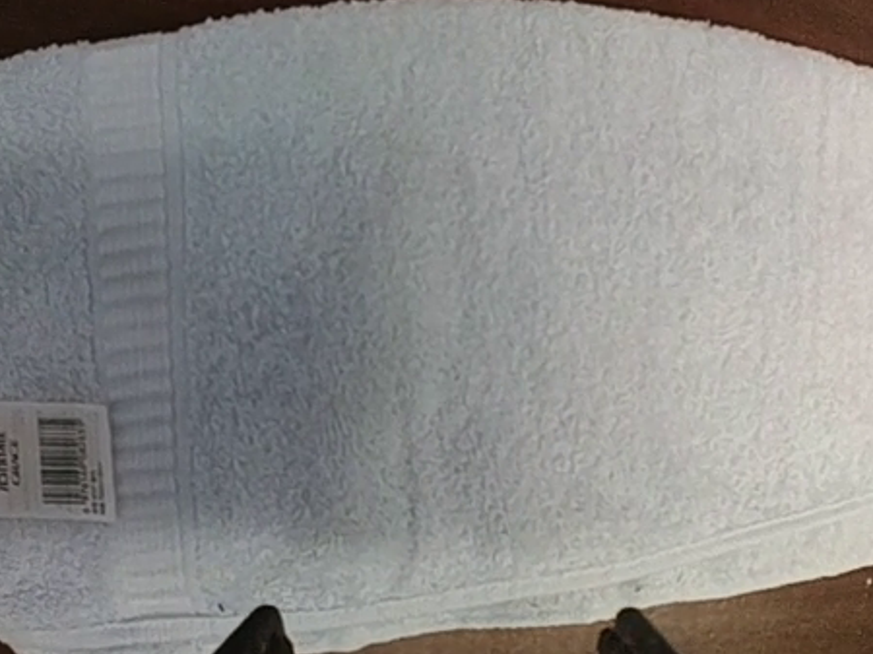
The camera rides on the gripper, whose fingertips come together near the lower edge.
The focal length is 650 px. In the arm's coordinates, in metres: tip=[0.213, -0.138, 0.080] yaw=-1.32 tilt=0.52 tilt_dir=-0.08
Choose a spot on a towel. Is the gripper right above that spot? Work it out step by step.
Towel: at (390, 319)
Spot straight below the gripper: (398, 532)
Error right in the image ~ -0.002 m
Error up in the image ~ 0.053 m
Image right, in the arm's axes = (cos(yaw), sin(yaw)) = (cos(-1.32), sin(-1.32)) = (0.248, -0.969)
Image up, in the arm's axes = (-sin(yaw), cos(yaw)) = (0.969, 0.248)
Move = error right * image right + error up * image up = -0.002 * (0.248, -0.969) + 0.053 * (0.969, 0.248) = (0.051, 0.015) m
Goal = tip + move = (0.213, -0.138) + (0.051, 0.015) = (0.264, -0.123) m
Distance to move = sqrt(0.051**2 + 0.015**2) = 0.053 m
Lined up (within 0.02 m)? 0.053 >= 0.02, so no
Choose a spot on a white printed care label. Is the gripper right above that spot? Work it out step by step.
White printed care label: at (24, 458)
Spot straight below the gripper: (398, 532)
Error right in the image ~ -0.097 m
Error up in the image ~ 0.017 m
Image right, in the arm's axes = (cos(yaw), sin(yaw)) = (cos(-1.32), sin(-1.32)) = (0.248, -0.969)
Image up, in the arm's axes = (-sin(yaw), cos(yaw)) = (0.969, 0.248)
Move = error right * image right + error up * image up = -0.097 * (0.248, -0.969) + 0.017 * (0.969, 0.248) = (-0.008, 0.098) m
Goal = tip + move = (0.213, -0.138) + (-0.008, 0.098) = (0.205, -0.040) m
Distance to move = sqrt((-0.008)**2 + 0.098**2) = 0.098 m
Lined up (within 0.02 m)? 0.098 >= 0.02, so no
